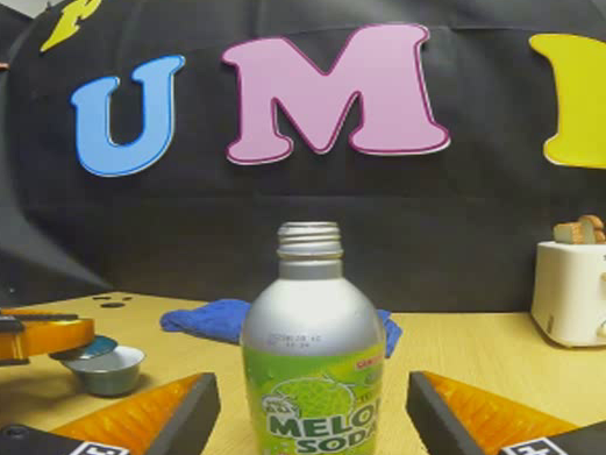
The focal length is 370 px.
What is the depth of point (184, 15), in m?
0.57
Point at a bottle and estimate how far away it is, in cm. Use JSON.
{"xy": [312, 363], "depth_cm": 13.8}
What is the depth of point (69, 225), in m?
0.74
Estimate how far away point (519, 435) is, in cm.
8.4
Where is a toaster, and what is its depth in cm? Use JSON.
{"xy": [592, 291], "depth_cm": 29.3}
